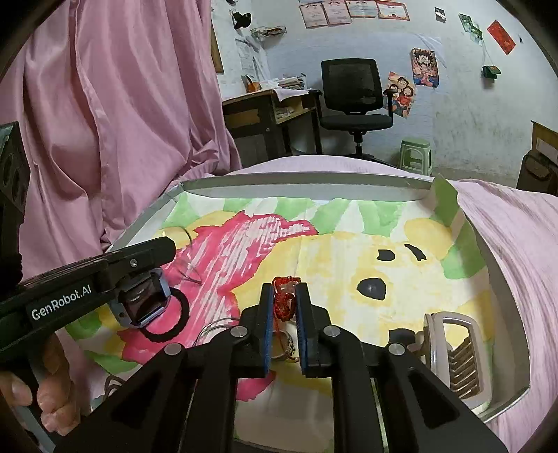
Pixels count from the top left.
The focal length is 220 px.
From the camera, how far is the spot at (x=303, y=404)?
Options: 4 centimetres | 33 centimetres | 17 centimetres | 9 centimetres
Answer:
9 centimetres
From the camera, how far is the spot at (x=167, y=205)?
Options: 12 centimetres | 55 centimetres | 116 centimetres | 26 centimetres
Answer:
26 centimetres
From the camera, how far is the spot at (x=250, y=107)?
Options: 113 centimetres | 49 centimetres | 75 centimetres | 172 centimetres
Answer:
75 centimetres
